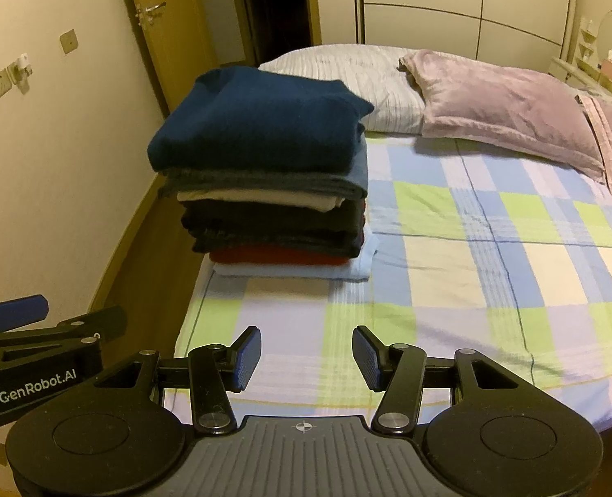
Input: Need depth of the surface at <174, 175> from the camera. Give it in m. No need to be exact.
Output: 0.41 m
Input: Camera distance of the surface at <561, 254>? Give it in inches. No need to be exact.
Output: 19 in
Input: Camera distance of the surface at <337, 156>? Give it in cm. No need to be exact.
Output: 36 cm
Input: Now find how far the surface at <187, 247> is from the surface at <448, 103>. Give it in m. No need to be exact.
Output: 1.24 m
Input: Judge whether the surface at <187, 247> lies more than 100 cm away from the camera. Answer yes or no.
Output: Yes
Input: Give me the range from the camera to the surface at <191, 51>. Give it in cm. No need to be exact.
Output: 148 cm
